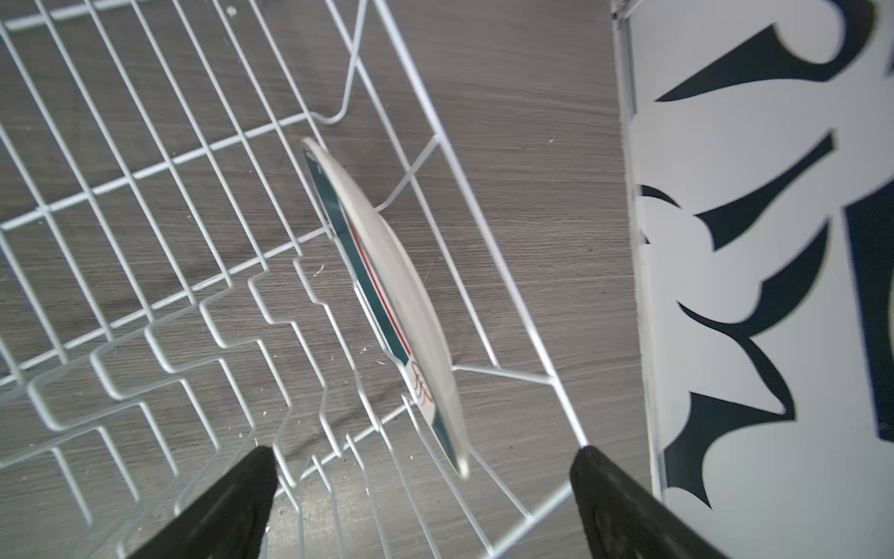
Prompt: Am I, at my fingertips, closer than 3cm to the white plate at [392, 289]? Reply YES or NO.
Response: NO

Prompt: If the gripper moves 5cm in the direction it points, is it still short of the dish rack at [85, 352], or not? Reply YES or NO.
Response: YES

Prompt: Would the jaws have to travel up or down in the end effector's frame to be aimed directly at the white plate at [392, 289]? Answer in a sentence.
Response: In the gripper frame, pointing straight at the white plate at [392, 289] requires the gripper to move up.

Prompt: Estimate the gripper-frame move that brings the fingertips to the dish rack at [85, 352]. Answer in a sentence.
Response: The hand-frame displacement from the fingertips to the dish rack at [85, 352] is 24.7cm to the left, 5.3cm down and 11.3cm forward.

